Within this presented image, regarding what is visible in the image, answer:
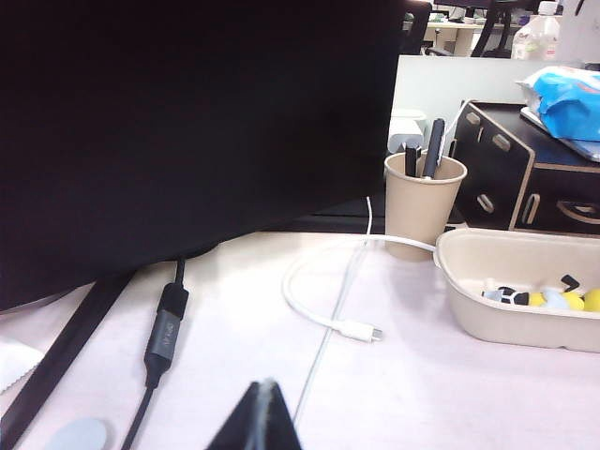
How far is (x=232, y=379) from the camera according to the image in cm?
29.1

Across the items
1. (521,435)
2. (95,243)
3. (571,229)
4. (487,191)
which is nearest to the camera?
(521,435)

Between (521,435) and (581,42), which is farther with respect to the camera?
(581,42)

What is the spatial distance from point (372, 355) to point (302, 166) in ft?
0.546

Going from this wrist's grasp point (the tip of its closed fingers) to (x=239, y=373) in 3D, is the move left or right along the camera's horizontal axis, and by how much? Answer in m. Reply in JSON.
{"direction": "left", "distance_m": 0.038}

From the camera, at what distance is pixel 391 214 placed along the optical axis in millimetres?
417

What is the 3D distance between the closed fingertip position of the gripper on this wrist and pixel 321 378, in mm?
212

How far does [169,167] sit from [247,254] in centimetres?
14.9

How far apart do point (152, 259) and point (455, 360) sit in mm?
241

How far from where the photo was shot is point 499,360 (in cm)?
31.4

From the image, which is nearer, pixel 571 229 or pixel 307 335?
pixel 307 335

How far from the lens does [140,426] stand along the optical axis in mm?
258

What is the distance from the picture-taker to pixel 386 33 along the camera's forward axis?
1.159 ft

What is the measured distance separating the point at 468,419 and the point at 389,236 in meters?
0.185

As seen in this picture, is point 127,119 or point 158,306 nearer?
point 127,119

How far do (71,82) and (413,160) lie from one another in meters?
0.307

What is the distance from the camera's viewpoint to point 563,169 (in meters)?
0.365

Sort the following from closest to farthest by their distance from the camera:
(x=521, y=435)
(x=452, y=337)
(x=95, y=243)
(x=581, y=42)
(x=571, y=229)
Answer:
(x=521, y=435), (x=95, y=243), (x=452, y=337), (x=571, y=229), (x=581, y=42)

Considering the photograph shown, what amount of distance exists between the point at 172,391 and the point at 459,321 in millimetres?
220

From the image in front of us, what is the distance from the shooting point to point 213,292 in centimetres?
37.2

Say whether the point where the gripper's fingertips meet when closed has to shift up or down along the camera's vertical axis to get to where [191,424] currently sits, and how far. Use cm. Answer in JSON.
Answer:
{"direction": "down", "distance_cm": 8.3}

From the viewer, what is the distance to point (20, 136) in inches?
9.55

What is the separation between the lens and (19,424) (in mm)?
250

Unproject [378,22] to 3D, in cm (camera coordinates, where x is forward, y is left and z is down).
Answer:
(34.3, -5.6, -16.4)

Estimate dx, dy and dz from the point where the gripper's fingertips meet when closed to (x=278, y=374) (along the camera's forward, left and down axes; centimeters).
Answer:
(20.1, 1.1, 6.5)

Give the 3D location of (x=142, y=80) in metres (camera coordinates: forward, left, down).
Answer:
(0.265, 0.102, -0.090)

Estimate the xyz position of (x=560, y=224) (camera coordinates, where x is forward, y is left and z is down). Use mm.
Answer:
(386, -227, -1)
